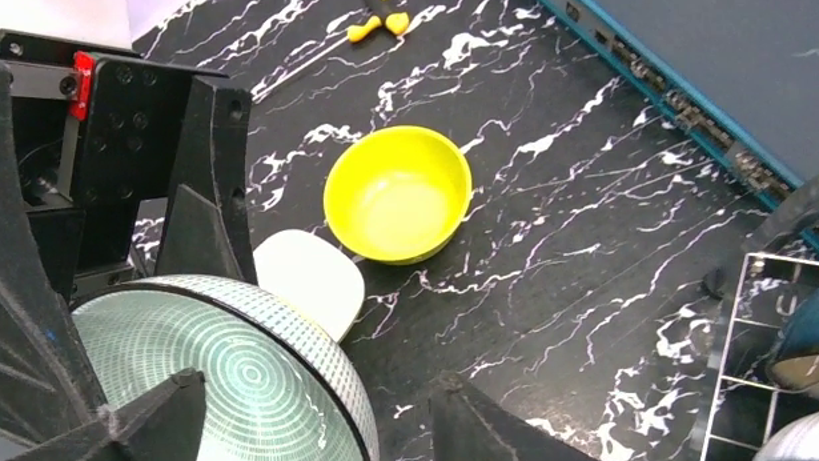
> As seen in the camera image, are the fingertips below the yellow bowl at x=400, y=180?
Yes.
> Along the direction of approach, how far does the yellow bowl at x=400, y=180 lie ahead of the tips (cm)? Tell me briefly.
Looks like 31.1 centimeters.
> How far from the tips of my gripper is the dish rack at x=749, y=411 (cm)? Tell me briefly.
36.6 centimeters.
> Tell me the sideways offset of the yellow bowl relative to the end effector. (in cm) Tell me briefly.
About 5.8 centimeters right.
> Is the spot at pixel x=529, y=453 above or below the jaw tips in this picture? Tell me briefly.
In the picture, the spot at pixel x=529, y=453 is below the jaw tips.
